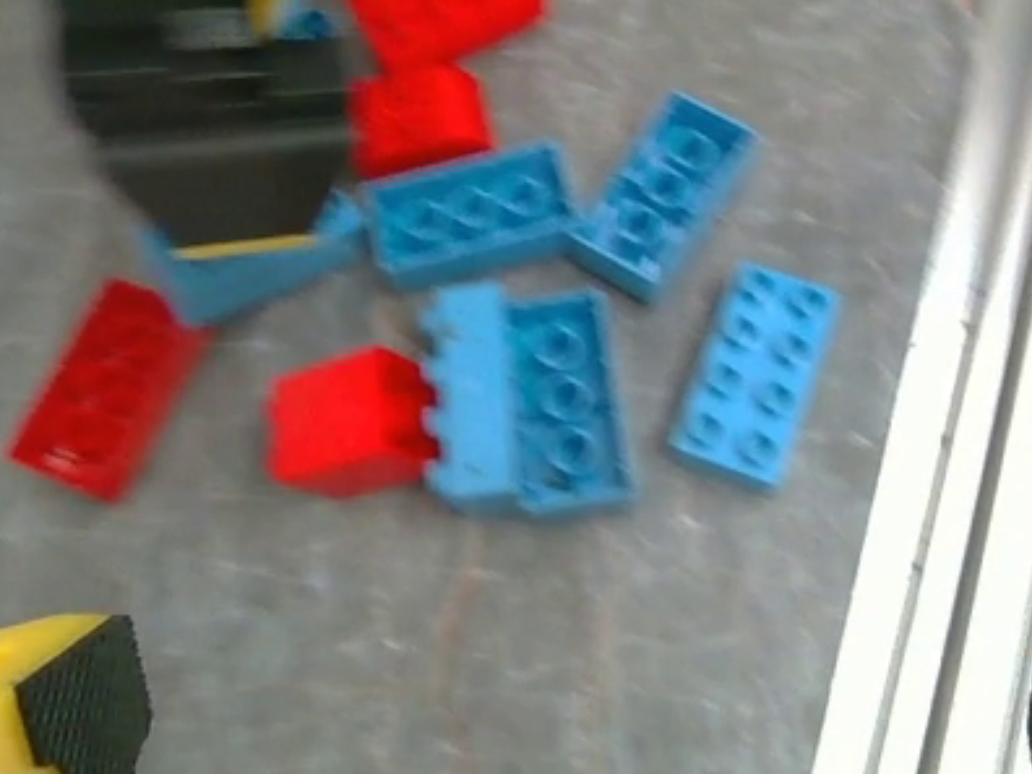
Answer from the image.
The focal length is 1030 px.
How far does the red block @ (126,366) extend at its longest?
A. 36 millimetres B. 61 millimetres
B
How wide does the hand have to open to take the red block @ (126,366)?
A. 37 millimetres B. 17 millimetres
A
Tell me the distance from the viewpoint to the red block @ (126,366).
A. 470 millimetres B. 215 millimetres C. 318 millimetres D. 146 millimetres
C
